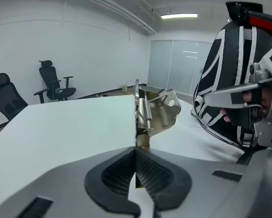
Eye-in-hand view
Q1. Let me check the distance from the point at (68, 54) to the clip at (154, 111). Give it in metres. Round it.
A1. 2.6

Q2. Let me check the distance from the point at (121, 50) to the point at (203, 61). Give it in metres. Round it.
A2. 3.3

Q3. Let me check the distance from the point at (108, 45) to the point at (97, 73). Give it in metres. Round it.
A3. 1.0

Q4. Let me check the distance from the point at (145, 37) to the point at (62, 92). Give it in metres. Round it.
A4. 4.4

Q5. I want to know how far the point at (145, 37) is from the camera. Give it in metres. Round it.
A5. 3.6

